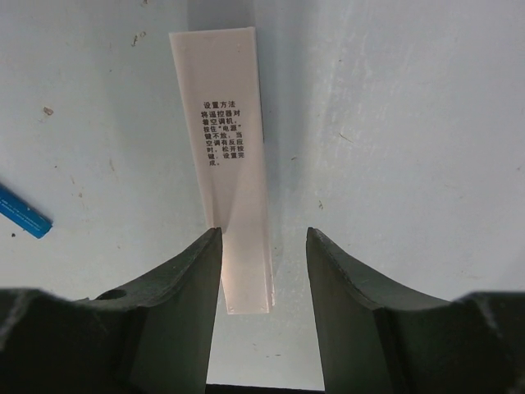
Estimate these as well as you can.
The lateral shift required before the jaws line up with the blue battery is 13.7 centimeters to the left.
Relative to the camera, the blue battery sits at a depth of 17.3 centimeters.
